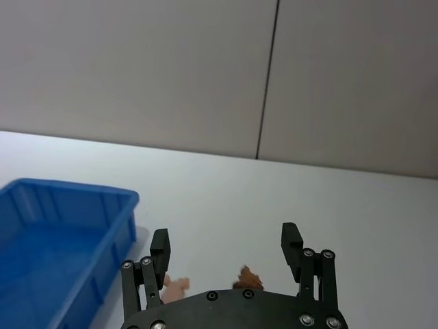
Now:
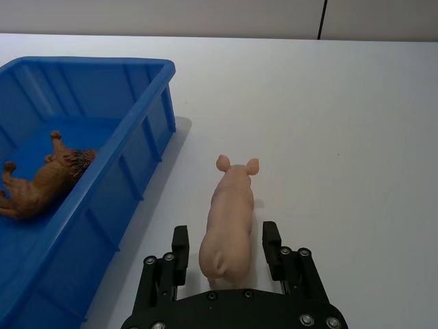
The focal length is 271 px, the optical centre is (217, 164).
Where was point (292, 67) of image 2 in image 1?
[233, 185]
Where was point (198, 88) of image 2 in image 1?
[157, 200]
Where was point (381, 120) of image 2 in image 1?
hidden
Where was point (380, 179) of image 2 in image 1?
[281, 288]
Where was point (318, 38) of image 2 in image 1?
[256, 157]
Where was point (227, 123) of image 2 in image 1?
[177, 235]
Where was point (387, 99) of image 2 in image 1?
[297, 218]
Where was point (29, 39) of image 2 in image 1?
[17, 137]
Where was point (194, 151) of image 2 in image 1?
hidden
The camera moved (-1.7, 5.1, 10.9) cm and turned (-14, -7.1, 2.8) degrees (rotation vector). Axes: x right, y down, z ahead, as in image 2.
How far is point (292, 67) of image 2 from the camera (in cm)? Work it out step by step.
In image 1: (233, 185)
Lens distortion: small
With the camera's turn undone = (233, 185) rotated by (14, 7.1, -2.8) degrees = (267, 116)
Parallax in y = 116 - 67 = 49 px
Pixels from centre = 116 - 164 = -48 px
Depth = (focal length * move down - pixels from centre * move ahead) / parallax = (271 * 5.1 - (-48) * 10.9) / 49 = (1382.1 - (-523.2)) / 49 = 1905.3 / 49 = 38.9 cm
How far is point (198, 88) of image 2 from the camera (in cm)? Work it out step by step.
In image 1: (157, 200)
Lens distortion: small
With the camera's turn undone = (157, 200) rotated by (14, 7.1, -2.8) degrees = (192, 135)
Parallax in y = 135 - 88 = 47 px
Pixels from centre = 135 - 164 = -29 px
Depth = (focal length * move down - pixels from centre * move ahead) / parallax = (271 * 5.1 - (-29) * 10.9) / 47 = (1382.1 - (-316.1)) / 47 = 1698.2 / 47 = 36.1 cm
